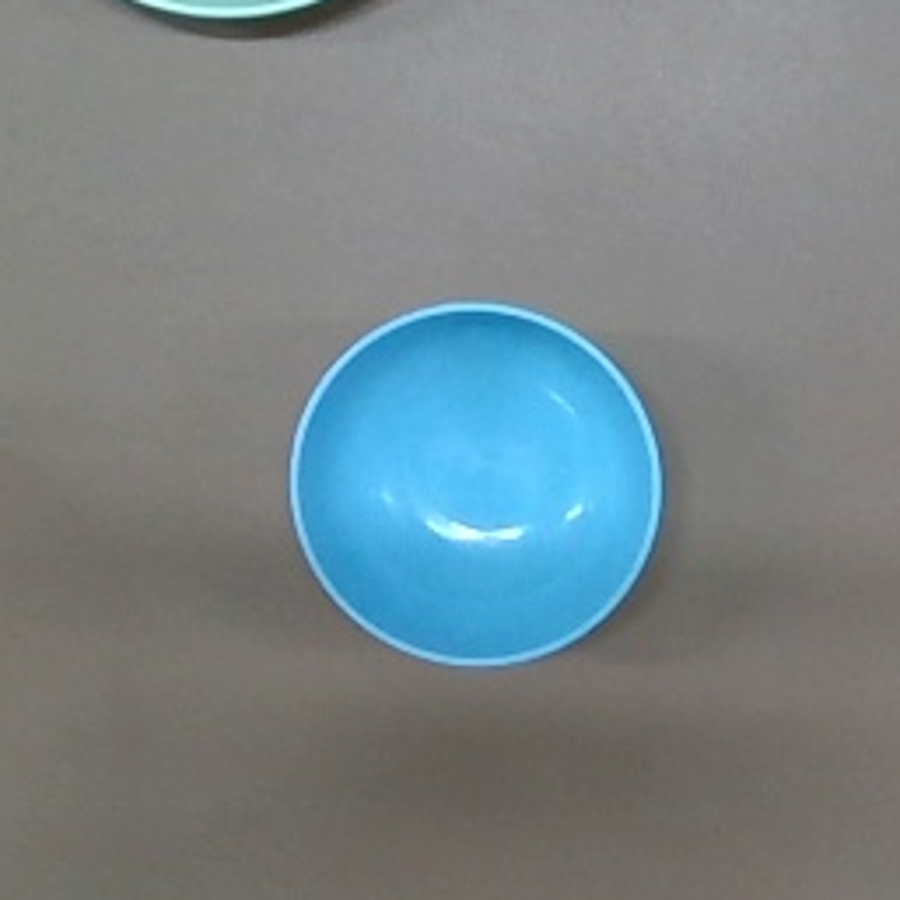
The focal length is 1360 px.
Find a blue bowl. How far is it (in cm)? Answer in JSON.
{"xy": [474, 457], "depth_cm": 53.6}
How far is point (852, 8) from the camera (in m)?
0.515
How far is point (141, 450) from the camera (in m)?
0.544
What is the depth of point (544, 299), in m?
0.534
